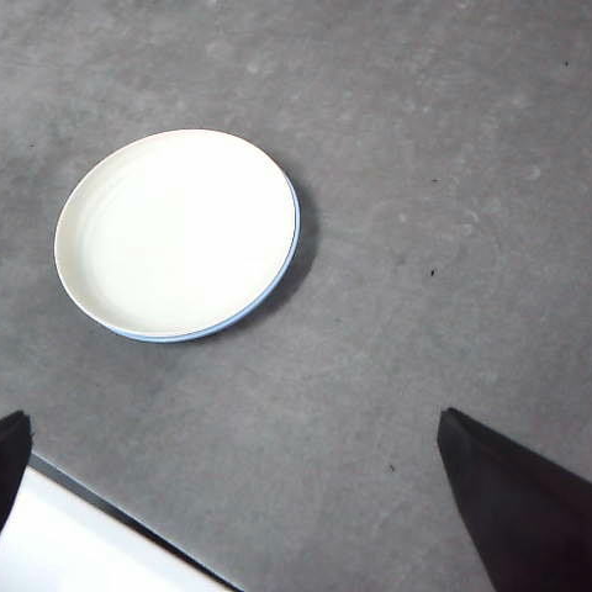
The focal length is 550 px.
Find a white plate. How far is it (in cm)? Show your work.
Location: (176, 234)
Edges: (94, 317), (260, 151)
Size in pixels = √((260 - 94)² + (317 - 151)²) = 235 px
Physical size ≈ 19.7 cm
Depth = focal length · physical size / size in pixels = 550 · 19.7 / 235 = 46.1 cm
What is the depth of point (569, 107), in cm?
46.2
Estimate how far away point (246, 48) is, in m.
0.595
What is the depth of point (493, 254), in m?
0.413
